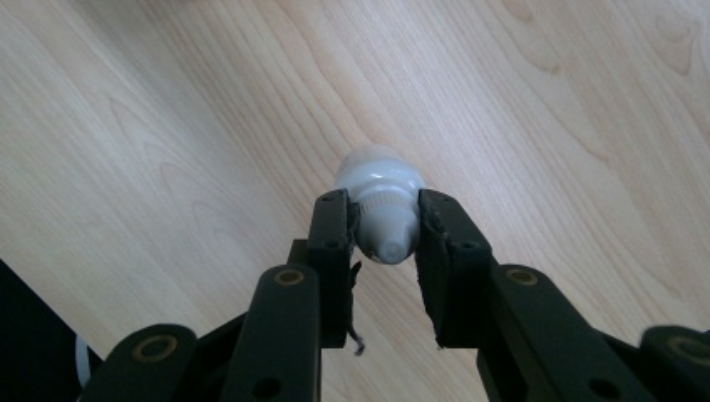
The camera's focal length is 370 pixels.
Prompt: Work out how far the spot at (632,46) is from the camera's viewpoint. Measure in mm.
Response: about 207 mm

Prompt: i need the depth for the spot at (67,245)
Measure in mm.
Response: about 230 mm

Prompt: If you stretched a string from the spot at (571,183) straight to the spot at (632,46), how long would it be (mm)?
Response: about 83 mm

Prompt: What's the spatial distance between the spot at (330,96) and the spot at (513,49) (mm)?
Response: about 108 mm

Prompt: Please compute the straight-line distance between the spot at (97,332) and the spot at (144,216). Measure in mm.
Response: about 90 mm

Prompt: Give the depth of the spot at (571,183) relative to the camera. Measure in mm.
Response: about 224 mm

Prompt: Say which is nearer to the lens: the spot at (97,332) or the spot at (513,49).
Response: the spot at (513,49)

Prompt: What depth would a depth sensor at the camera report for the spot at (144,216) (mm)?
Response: about 226 mm

